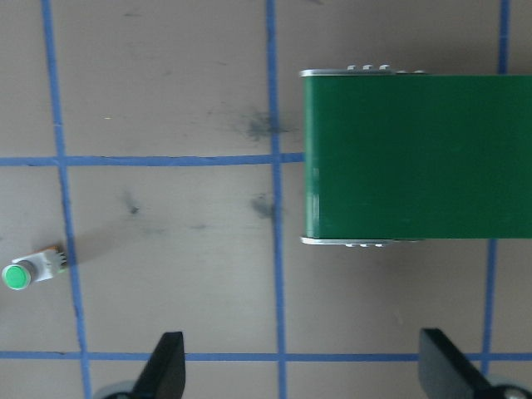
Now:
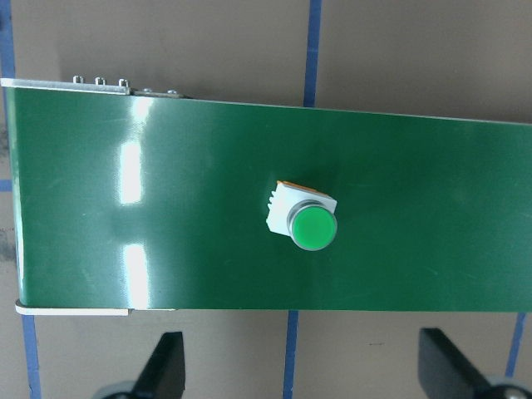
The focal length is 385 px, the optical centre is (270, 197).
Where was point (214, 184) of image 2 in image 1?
[456, 138]
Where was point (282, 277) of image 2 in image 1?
[511, 210]
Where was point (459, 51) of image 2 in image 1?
out of view
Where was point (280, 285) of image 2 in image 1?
[510, 217]
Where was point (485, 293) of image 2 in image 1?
out of view
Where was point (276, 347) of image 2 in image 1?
[477, 288]
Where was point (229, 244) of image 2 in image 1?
[468, 185]
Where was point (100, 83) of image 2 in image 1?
[370, 68]
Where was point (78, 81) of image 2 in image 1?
[354, 69]
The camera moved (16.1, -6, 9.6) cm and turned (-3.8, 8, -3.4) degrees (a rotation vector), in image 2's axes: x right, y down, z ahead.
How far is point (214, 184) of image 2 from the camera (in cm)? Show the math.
Same point in image 1: (456, 138)
Lens distortion: small
With the camera's turn undone = (456, 138) rotated by (3.8, -8, 3.4) degrees = (399, 125)
Shift in x = 399 - 214 = 185 px
Pixels from centre = 399 - 270 = 129 px
Depth = (focal length × move right - pixels from centre × move ahead) / shift = (385 × 16.1 - 129 × 9.6) / 185 = (6198.5 - 1238.4) / 185 = 4960.1 / 185 = 26.8 cm
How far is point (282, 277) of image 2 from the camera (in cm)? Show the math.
Same point in image 1: (511, 210)
Lens distortion: small
With the camera's turn undone = (511, 210) rotated by (3.8, -8, 3.4) degrees = (441, 196)
Shift in x = 441 - 282 = 159 px
Pixels from centre = 441 - 270 = 171 px
Depth = (focal length × move right - pixels from centre × move ahead) / shift = (385 × 16.1 - 171 × 9.6) / 159 = (6198.5 - 1641.6) / 159 = 4556.9 / 159 = 28.7 cm
